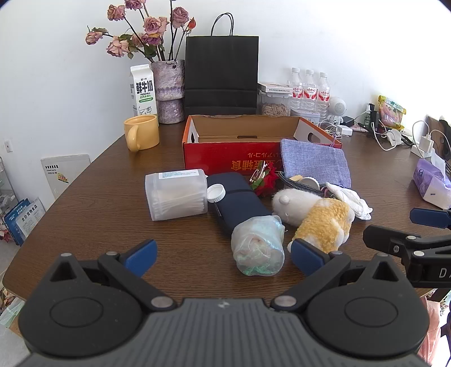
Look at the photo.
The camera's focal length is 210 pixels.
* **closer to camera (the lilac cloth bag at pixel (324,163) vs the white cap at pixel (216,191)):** The white cap
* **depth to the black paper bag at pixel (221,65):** 63.8cm
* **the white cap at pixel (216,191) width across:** 2.7cm
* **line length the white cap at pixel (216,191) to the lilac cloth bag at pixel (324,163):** 22.4cm
